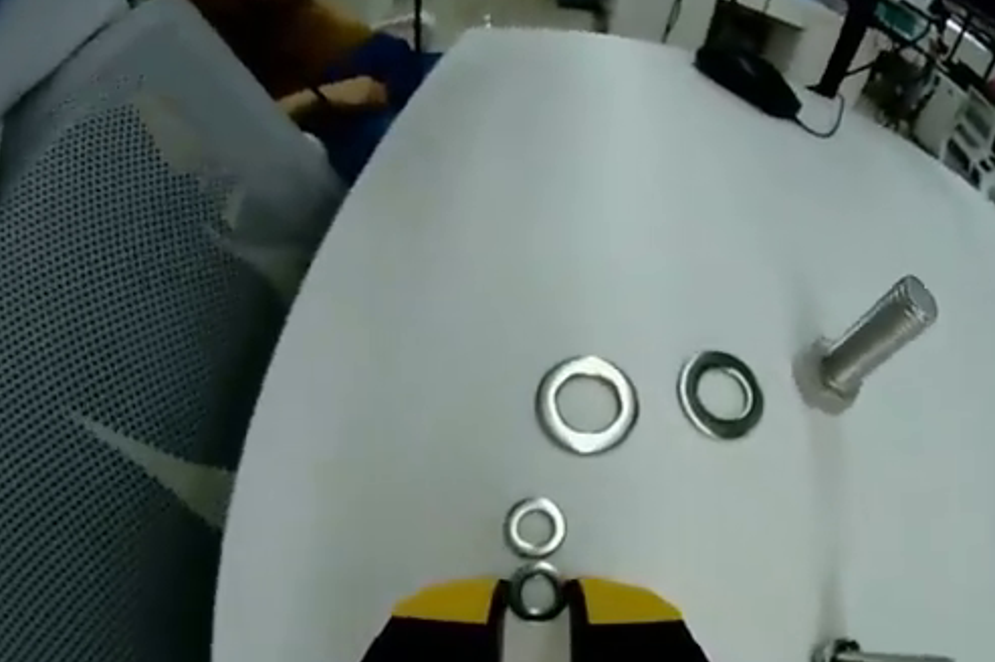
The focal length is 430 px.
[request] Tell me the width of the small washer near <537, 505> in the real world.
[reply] 0.7 inches.
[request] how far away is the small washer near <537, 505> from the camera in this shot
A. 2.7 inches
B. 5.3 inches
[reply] B.
